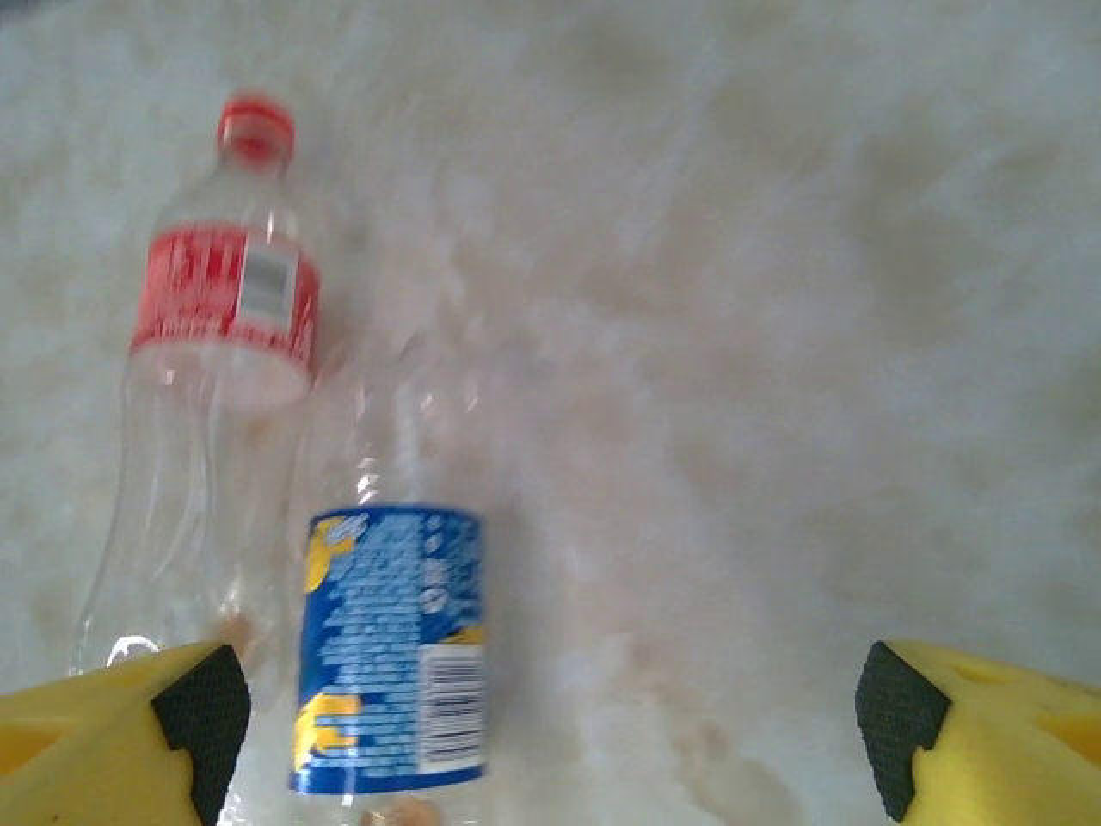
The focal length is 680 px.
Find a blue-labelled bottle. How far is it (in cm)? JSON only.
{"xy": [387, 752], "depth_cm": 17.7}
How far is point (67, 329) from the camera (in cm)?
29.6
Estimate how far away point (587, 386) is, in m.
0.277
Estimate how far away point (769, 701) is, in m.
0.231
